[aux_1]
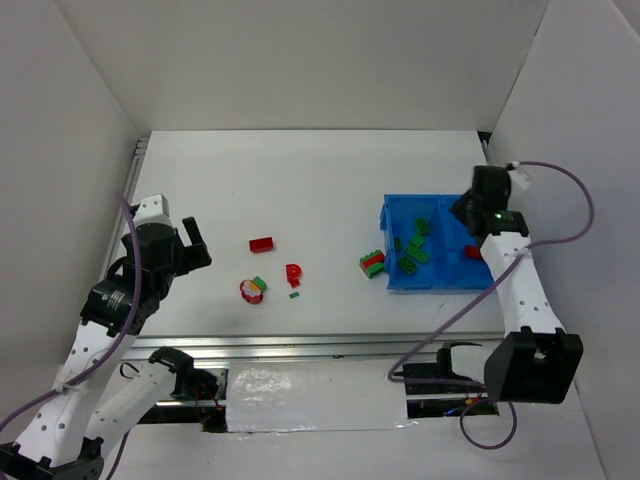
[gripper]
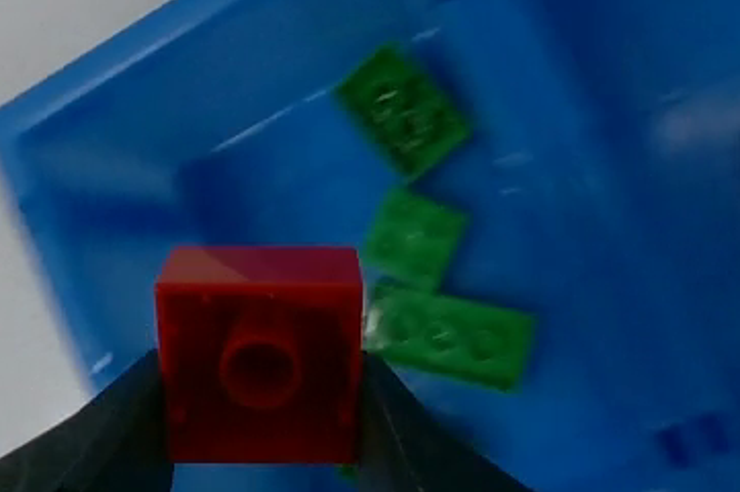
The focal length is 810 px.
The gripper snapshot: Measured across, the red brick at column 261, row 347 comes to 3.3 centimetres.
